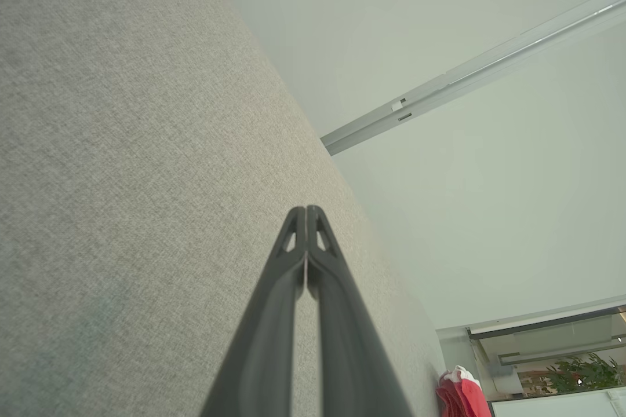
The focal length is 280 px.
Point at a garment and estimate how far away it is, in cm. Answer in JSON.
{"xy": [462, 396], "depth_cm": 42.9}
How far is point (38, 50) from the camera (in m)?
0.138
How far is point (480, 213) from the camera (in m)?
0.848
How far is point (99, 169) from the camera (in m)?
0.145
